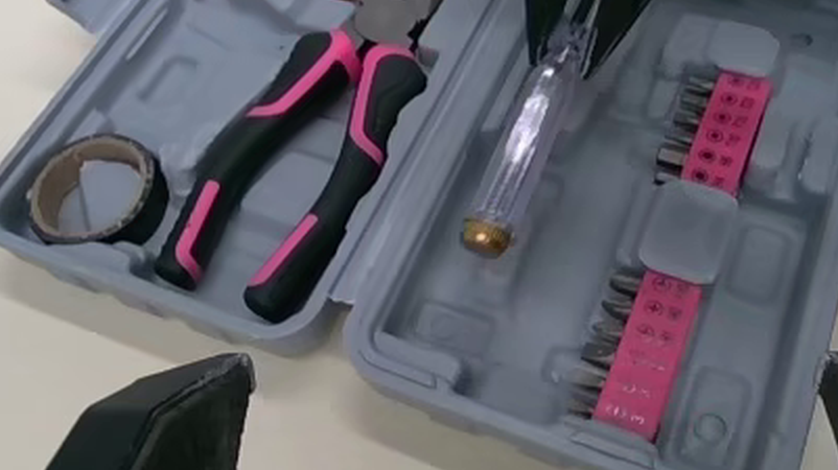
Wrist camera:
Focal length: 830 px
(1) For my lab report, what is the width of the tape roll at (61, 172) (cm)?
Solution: 4.0 cm
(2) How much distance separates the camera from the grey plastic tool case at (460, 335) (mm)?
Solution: 223 mm
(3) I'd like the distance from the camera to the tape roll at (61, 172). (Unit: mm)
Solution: 255 mm
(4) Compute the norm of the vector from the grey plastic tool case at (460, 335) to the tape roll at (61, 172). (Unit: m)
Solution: 0.138 m
